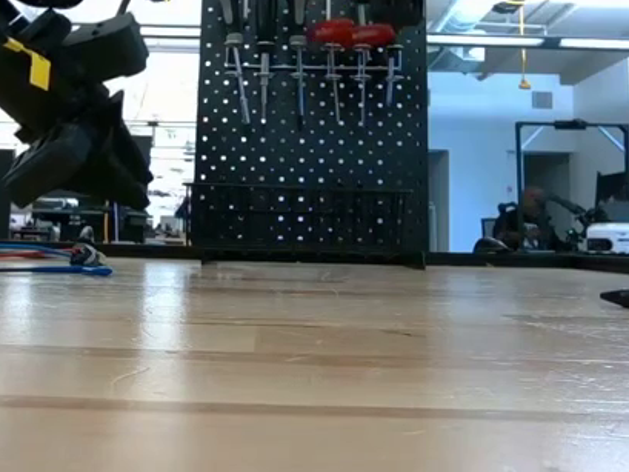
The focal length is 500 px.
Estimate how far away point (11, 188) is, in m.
0.30
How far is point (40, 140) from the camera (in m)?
0.30
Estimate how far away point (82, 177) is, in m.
0.37
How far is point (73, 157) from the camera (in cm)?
29.5
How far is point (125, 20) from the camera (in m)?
0.34
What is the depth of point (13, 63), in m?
0.33
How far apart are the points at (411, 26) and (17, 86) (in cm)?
37.8
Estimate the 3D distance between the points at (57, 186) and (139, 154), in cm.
12.4
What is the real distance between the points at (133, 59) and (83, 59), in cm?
3.2
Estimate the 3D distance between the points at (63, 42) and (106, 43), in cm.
3.3
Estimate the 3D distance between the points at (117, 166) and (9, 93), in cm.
8.5
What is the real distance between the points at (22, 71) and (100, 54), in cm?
5.2
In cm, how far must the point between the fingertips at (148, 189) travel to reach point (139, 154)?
3.1
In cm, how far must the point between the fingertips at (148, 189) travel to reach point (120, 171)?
5.2
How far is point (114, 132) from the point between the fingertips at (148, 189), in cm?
5.4
